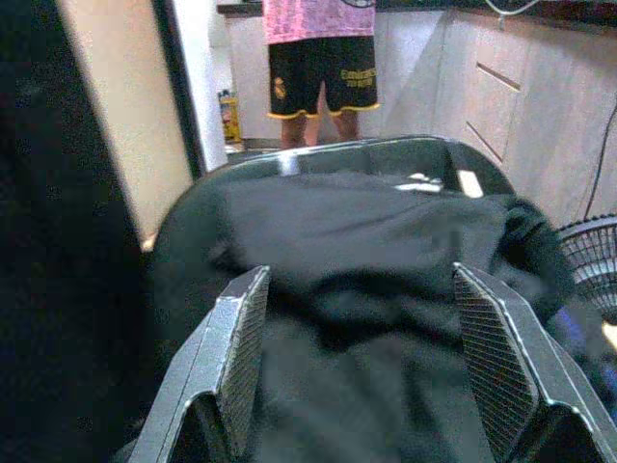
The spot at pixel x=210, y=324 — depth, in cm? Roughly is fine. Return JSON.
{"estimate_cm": 8}

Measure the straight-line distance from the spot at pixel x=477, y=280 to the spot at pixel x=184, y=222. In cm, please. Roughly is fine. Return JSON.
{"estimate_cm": 34}

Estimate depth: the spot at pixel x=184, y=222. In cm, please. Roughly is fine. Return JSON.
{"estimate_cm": 40}

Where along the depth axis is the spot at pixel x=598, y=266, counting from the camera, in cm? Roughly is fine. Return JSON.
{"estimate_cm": 51}

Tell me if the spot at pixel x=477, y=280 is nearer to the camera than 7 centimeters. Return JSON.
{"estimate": false}

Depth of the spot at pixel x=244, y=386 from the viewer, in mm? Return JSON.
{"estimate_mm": 85}

